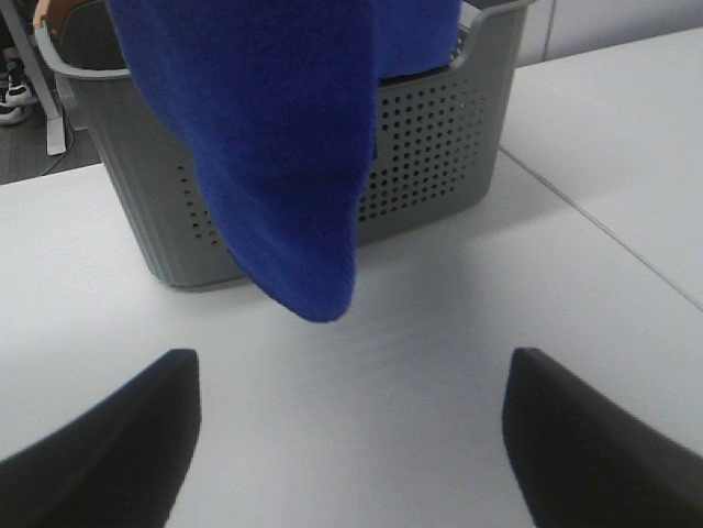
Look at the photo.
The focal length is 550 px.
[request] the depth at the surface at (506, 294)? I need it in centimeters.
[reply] About 43.9 cm.
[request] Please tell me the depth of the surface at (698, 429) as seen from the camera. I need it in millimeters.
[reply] About 349 mm.
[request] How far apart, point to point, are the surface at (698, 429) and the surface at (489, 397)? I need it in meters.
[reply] About 0.129 m.
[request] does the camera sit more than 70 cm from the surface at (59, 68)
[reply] No.
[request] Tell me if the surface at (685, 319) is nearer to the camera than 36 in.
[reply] Yes.
